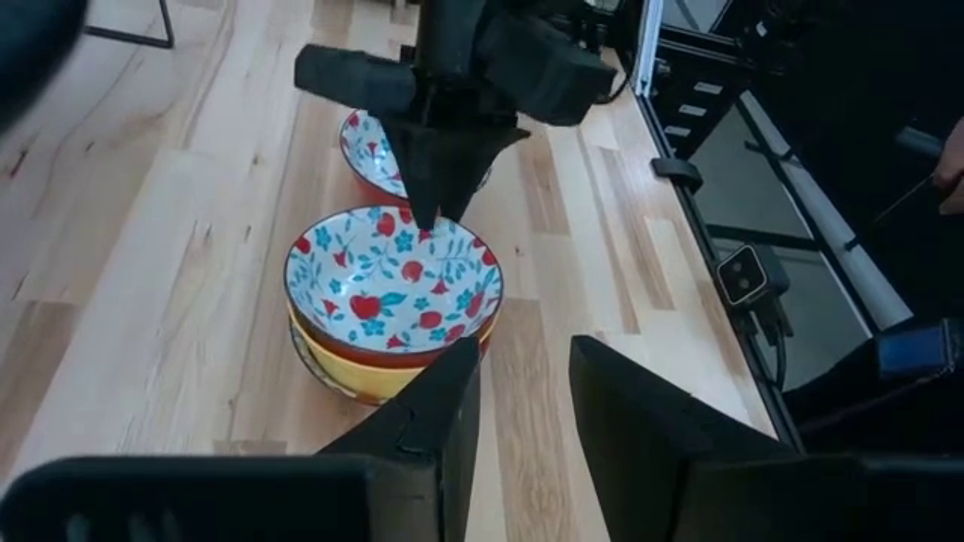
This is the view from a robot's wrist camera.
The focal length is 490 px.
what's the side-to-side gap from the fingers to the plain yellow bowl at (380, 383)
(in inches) left: 2.5 in
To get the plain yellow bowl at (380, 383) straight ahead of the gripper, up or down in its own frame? down
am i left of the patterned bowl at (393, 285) no
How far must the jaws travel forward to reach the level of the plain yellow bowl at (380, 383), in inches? 4.5 in
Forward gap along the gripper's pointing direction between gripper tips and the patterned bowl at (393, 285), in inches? 7.9 in
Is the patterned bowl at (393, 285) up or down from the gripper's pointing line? down
